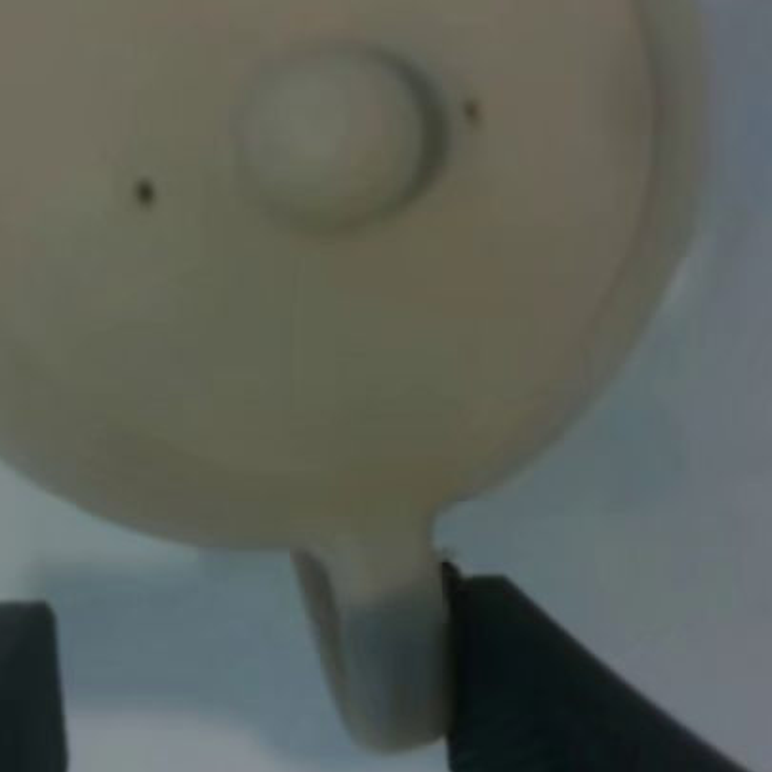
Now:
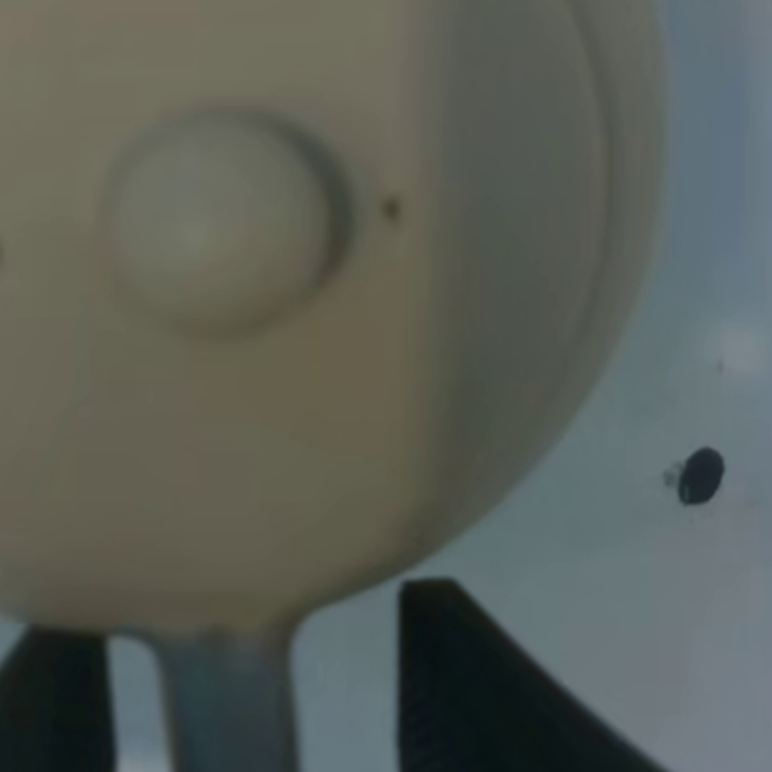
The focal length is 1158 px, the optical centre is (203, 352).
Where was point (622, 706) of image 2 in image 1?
out of view
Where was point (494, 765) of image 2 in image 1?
on the gripper
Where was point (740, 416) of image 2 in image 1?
out of view
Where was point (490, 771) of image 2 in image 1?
on the gripper
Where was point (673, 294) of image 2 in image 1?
out of view
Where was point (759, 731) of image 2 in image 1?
out of view
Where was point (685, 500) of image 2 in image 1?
out of view
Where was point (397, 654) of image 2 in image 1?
on the gripper
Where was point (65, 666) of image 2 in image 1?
on the gripper
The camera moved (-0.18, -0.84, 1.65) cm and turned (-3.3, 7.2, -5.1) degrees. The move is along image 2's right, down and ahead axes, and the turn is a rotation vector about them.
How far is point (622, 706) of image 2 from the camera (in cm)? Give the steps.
Same point in image 1: out of view, so can't triangulate
Depth ≈ 17.7 cm
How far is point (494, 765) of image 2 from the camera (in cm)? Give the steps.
Same point in image 1: it moves with the camera, so can't triangulate
Depth ≈ 8.3 cm
